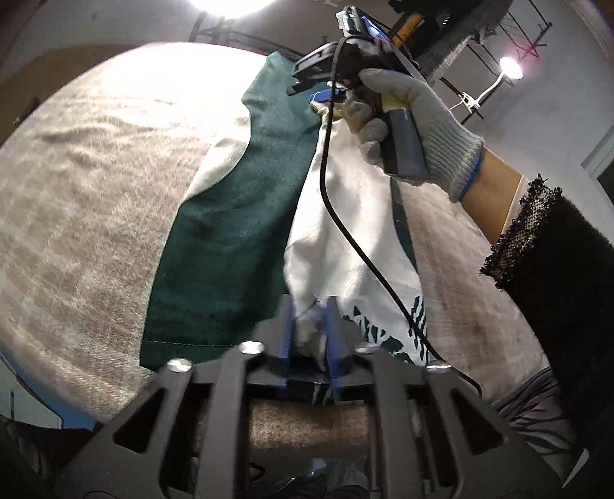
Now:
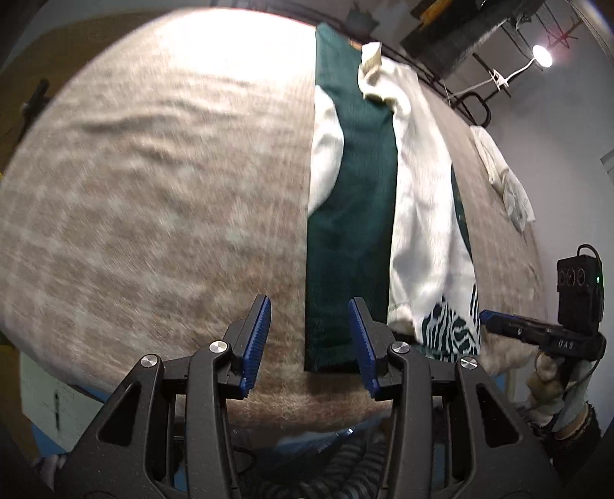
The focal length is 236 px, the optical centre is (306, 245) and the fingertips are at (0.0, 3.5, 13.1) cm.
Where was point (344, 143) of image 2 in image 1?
[248, 146]
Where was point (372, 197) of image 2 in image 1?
[269, 195]
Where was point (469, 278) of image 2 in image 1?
[409, 289]
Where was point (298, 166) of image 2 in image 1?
[191, 167]
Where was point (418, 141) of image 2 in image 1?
[353, 148]
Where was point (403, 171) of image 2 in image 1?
[315, 172]
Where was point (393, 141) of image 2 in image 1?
[314, 146]
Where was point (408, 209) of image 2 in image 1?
[315, 209]
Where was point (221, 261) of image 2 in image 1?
[96, 244]
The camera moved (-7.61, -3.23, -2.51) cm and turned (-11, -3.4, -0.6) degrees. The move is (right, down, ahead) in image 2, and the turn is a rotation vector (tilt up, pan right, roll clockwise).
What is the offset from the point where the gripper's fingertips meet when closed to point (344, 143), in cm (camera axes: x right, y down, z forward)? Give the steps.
Match in image 1: (248, 146)
Lens distortion: too large to triangulate
Depth by eye ≈ 20.4 cm
Right of the camera ≈ 3.5 cm
Down from the camera ≈ -9.5 cm
Offset = (right, down, depth) - fingertips = (3.5, -9.5, 20.4) - (0.0, 3.5, 13.1) = (3.5, -13.0, 7.3) cm
Would the fingertips close on that exact spot? no
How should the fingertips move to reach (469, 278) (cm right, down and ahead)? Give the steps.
Match in image 1: (409, 289)
Lens distortion: too large to triangulate
Depth by eye ≈ 21.1 cm
Right of the camera ≈ 17.7 cm
Down from the camera ≈ 3.6 cm
Offset = (right, down, depth) - fingertips = (17.7, 3.6, 21.1) - (0.0, 3.5, 13.1) = (17.7, 0.1, 8.0) cm
Would the fingertips close on that exact spot? no
